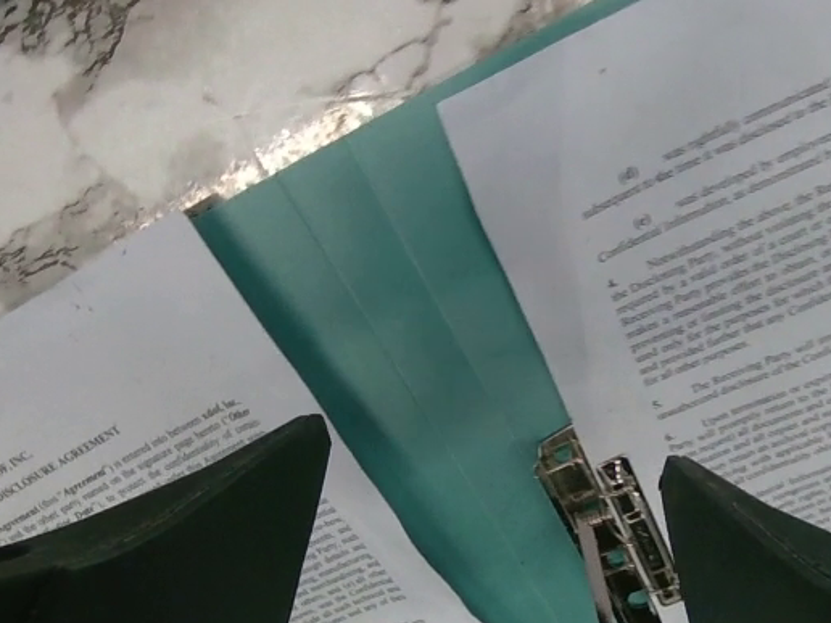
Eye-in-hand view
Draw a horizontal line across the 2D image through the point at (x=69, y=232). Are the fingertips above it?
no
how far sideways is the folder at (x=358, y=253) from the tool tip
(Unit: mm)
36 to the left
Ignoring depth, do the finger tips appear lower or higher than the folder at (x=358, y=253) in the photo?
lower
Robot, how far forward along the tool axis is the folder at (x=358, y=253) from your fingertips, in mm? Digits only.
61
